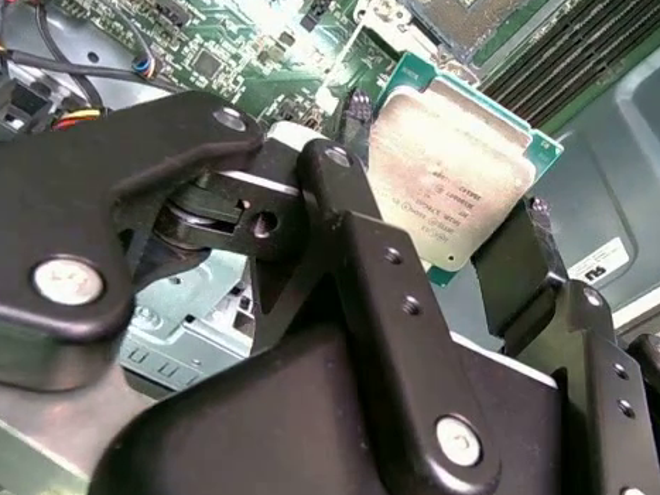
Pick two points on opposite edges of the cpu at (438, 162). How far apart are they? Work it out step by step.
Actual size ≈ 4.4 cm
Edges: (378, 110), (502, 217)
Apparent size = √((502 - 378)² + (217 - 110)²) = 164 px
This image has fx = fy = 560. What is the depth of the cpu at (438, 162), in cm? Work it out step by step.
Distance = focal length × actual size / apparent size = 560 × 4.4 / 164 = 15.0 cm
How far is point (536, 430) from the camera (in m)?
0.088
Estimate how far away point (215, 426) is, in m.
0.062
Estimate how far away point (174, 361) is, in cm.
32.9
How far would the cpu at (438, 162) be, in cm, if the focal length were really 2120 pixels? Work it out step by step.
Distance = focal length × actual size / apparent size = 2120 × 4.4 / 164 = 56.9 cm
